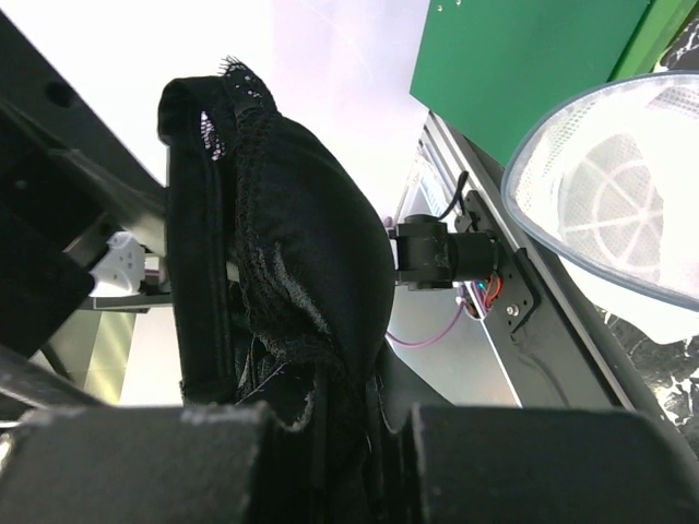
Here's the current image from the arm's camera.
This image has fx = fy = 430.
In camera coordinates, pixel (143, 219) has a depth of 14.3 centimeters.
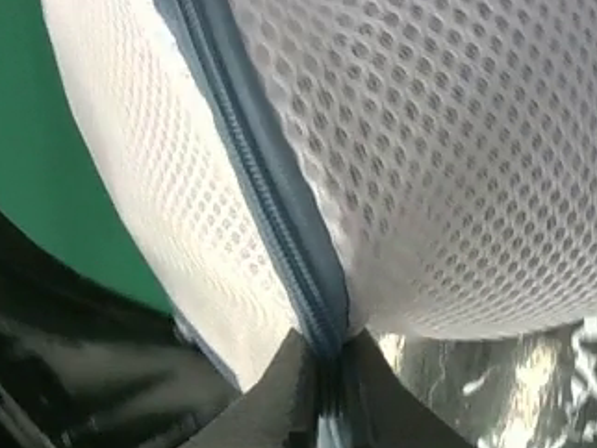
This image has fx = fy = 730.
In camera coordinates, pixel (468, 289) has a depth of 14.1 centimeters.
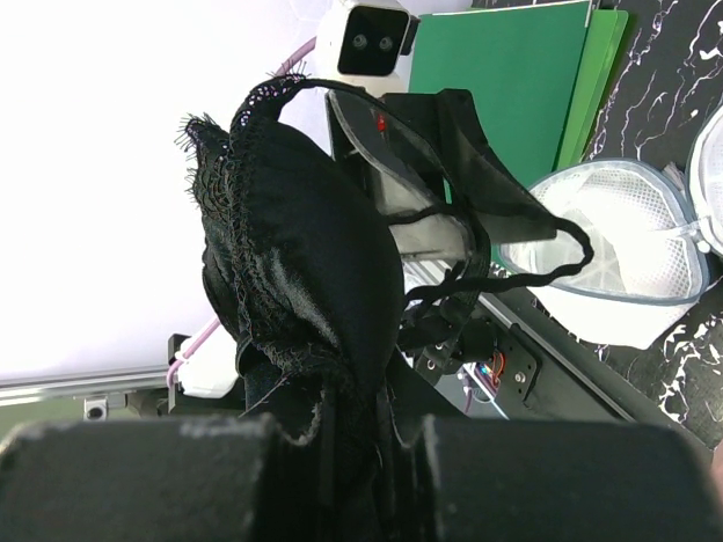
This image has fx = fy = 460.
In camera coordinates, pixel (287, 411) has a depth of 7.9 centimeters.
